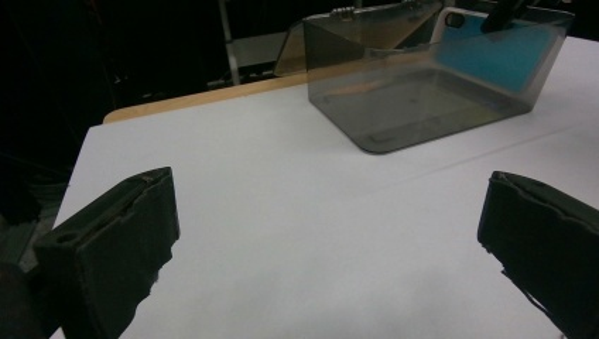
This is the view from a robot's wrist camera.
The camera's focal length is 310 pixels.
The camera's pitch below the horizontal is 37°.
